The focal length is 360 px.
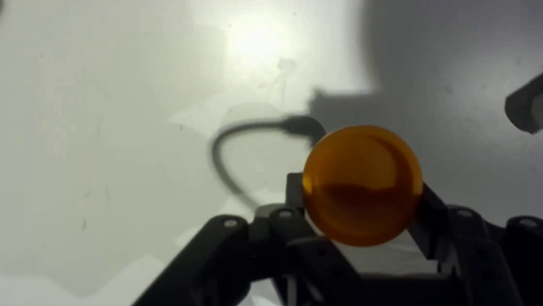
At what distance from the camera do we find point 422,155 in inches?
9.79

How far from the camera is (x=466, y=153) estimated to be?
244 millimetres

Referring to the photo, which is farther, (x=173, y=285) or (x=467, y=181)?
(x=467, y=181)

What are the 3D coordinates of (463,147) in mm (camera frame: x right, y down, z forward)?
(135, -4, 244)

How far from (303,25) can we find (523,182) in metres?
0.190

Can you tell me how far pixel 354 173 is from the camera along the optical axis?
157 millimetres

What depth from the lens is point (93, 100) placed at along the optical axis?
268 millimetres

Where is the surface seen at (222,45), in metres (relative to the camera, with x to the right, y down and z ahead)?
(-0.034, -0.074, 0.247)

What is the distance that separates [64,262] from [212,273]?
26.5 cm

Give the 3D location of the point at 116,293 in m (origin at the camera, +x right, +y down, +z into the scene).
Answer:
(-0.128, 0.116, 0.305)

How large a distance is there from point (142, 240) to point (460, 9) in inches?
11.24

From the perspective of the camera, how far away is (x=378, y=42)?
0.769ft

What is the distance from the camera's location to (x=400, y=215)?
0.490 feet

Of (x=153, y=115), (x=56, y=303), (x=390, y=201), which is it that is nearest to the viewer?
(x=390, y=201)

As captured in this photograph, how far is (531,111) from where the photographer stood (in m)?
0.233

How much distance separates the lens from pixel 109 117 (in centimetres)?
27.0

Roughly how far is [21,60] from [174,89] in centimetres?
11.3

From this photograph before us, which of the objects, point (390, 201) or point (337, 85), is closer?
point (390, 201)

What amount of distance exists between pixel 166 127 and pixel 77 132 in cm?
6.9

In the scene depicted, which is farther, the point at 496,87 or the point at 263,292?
the point at 263,292

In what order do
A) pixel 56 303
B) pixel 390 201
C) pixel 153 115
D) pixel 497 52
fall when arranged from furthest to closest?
pixel 56 303 > pixel 153 115 > pixel 497 52 > pixel 390 201

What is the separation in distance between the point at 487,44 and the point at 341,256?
0.674 feet

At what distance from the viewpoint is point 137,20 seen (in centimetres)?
25.0
